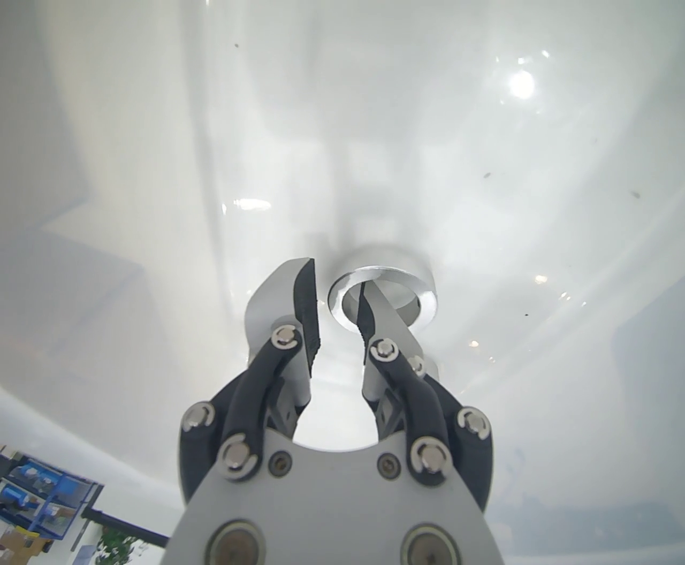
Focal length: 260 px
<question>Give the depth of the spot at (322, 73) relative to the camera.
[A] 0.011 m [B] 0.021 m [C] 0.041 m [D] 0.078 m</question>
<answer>D</answer>
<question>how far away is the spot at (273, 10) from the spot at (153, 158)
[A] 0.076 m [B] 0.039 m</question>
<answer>A</answer>
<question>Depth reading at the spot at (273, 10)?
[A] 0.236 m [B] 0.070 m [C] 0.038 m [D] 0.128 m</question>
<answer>B</answer>
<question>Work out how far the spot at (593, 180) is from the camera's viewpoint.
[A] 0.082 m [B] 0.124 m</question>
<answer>A</answer>
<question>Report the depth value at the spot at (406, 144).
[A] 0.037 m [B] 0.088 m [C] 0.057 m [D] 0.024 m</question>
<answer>B</answer>
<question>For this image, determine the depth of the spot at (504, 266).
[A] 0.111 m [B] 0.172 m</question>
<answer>A</answer>
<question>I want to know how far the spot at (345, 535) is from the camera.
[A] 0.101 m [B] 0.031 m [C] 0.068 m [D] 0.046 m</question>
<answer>D</answer>
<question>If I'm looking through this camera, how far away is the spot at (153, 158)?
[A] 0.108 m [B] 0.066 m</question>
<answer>A</answer>
